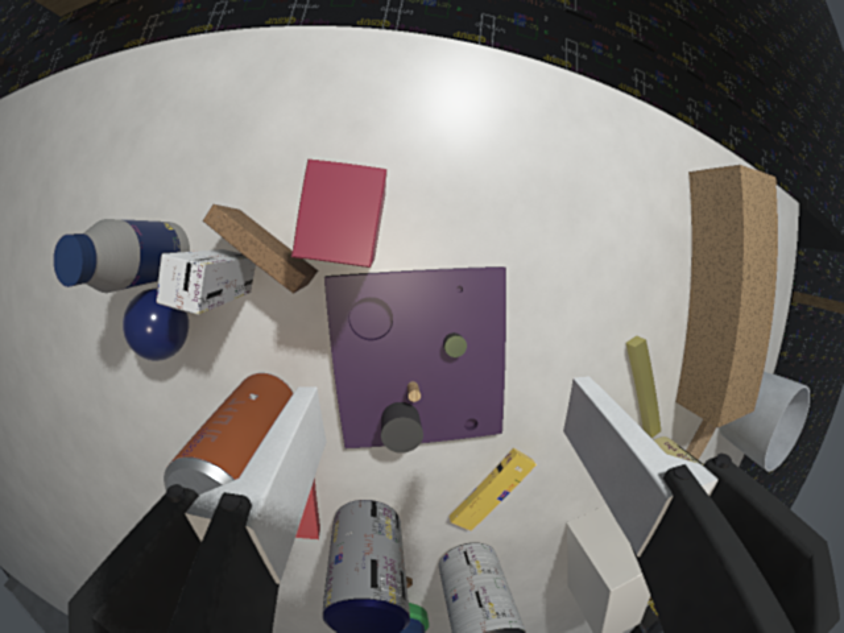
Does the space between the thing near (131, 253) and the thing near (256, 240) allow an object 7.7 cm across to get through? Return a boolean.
False
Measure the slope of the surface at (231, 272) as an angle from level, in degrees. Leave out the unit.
90
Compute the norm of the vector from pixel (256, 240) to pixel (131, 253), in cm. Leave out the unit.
8.4
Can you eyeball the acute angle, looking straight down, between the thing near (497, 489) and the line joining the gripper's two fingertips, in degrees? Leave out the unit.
52
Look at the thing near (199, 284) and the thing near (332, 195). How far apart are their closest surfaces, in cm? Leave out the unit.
5.3
